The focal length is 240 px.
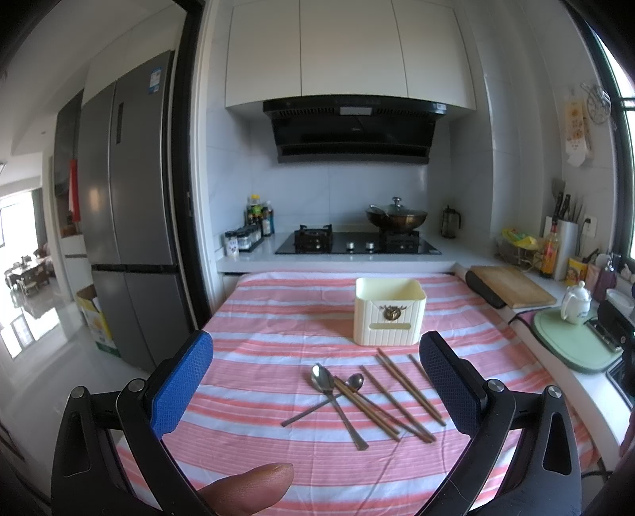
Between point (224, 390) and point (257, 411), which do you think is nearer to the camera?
point (257, 411)

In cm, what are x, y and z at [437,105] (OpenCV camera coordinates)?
(58.7, -75.8, 89.3)

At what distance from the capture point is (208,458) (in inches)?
10.29

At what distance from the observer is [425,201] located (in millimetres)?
1397

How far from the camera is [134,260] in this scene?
3.261 ft

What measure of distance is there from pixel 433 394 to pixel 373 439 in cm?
15.6

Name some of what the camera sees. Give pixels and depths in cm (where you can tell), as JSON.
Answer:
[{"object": "pink striped cloth", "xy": [261, 317], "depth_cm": 68.0}, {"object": "wok", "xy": [397, 216], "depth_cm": 106.1}, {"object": "fridge", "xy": [127, 222], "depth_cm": 93.3}, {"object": "white teapot", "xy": [575, 303]}, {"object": "cream utensil holder", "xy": [389, 313], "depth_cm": 50.9}, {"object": "wooden cutting board", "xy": [512, 284], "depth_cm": 61.6}]

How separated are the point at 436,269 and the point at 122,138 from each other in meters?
1.583

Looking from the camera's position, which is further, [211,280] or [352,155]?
[352,155]

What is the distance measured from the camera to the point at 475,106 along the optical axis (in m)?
0.853

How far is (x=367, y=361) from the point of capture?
0.496m

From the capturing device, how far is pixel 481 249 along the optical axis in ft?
3.363

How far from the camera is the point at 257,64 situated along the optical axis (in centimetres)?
89.0

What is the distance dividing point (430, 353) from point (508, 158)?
125.1cm

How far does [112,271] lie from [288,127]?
1.278 metres

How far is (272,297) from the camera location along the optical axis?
0.803 meters

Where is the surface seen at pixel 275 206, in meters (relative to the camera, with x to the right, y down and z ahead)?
(-0.251, -0.348, 1.489)

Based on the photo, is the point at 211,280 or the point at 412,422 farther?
the point at 211,280
